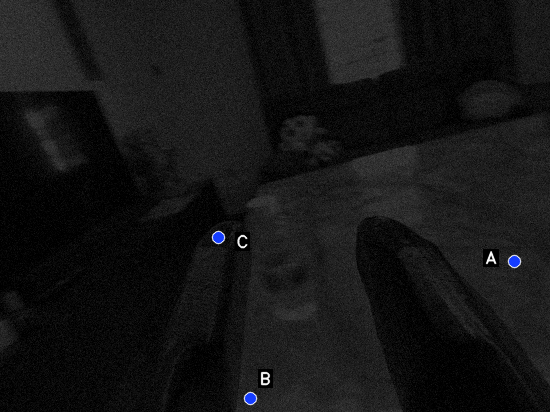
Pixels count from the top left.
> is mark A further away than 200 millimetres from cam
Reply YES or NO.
YES
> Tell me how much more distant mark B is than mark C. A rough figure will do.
222 millimetres
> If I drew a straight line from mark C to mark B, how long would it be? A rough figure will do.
274 millimetres
